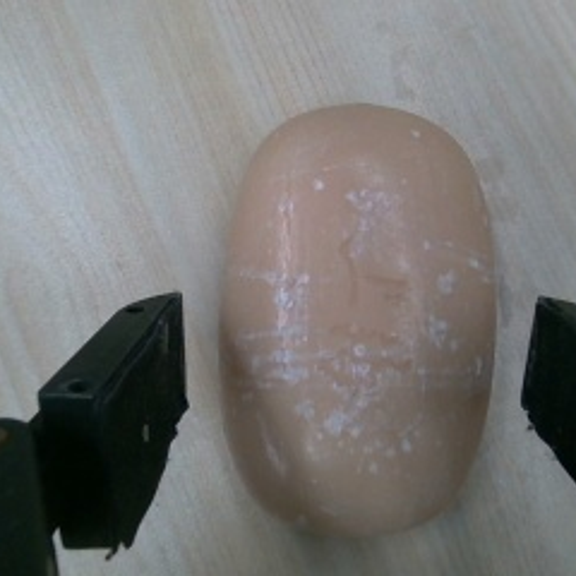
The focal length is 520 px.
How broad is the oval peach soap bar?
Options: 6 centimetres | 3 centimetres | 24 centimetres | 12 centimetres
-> 6 centimetres
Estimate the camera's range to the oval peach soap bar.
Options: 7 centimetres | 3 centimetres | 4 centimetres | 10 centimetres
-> 10 centimetres
